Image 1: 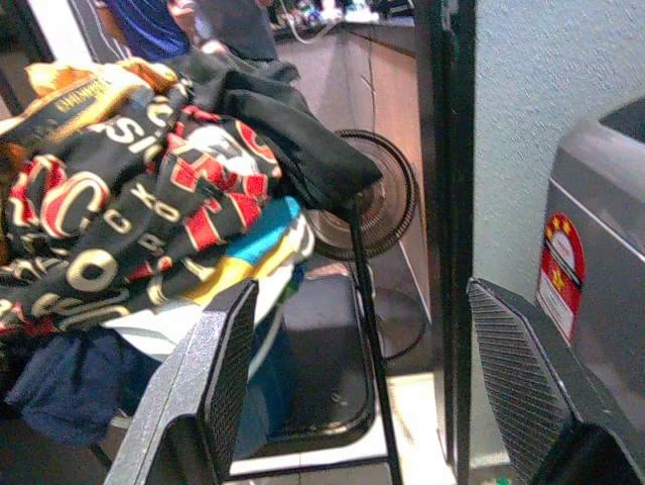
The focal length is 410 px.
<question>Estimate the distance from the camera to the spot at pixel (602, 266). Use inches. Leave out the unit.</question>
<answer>11.6</answer>
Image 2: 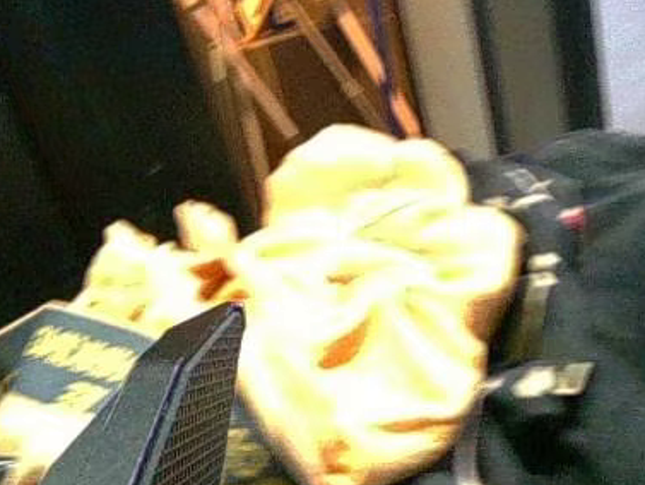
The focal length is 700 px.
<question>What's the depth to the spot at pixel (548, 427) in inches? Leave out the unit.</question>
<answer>5.0</answer>
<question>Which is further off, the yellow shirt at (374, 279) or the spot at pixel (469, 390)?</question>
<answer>yellow shirt at (374, 279)</answer>
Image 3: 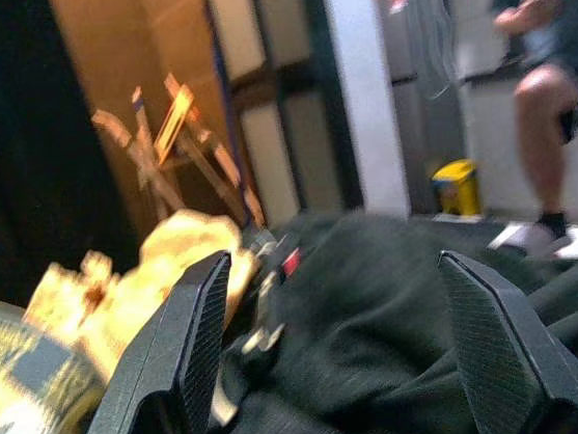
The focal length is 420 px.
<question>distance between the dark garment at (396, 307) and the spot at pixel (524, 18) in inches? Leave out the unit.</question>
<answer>48.6</answer>
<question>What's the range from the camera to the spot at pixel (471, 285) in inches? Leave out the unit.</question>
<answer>3.8</answer>
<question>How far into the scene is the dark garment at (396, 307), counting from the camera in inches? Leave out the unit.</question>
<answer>6.3</answer>
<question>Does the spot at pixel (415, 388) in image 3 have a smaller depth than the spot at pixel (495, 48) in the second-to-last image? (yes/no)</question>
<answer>yes</answer>
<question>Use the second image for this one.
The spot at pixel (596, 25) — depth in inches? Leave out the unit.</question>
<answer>38.9</answer>
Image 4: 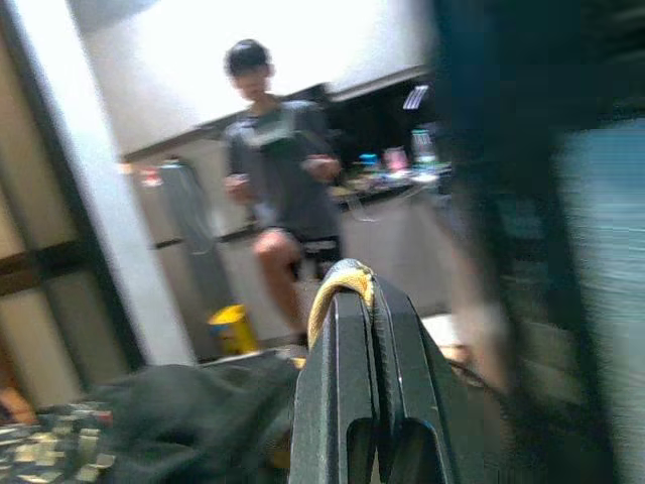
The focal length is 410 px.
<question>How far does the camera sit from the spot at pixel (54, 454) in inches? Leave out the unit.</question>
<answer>10.7</answer>
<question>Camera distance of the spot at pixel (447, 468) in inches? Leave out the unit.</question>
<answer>2.4</answer>
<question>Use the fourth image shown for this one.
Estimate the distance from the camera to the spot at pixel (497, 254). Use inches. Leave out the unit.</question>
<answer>7.5</answer>
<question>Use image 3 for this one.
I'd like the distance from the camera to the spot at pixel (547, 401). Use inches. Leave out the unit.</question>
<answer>2.7</answer>
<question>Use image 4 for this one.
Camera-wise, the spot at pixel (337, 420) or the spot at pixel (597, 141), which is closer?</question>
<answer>spot at pixel (337, 420)</answer>
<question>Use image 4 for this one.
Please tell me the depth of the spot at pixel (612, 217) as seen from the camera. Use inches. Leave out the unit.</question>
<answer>6.2</answer>
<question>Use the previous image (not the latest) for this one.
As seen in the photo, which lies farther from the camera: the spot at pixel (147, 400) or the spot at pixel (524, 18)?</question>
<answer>spot at pixel (524, 18)</answer>
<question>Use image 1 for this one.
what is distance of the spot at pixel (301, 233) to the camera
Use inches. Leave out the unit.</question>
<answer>17.0</answer>
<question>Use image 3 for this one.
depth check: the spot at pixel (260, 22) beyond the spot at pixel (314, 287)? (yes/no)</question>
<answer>yes</answer>
